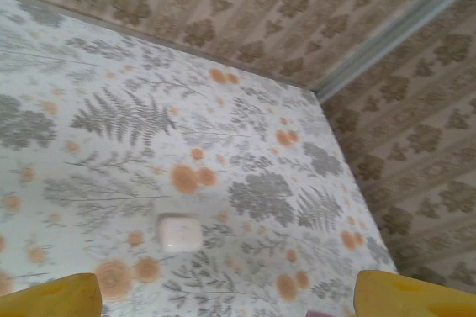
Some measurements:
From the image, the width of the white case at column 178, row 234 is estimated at 5.8 centimetres.
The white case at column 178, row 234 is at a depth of 39.7 centimetres.
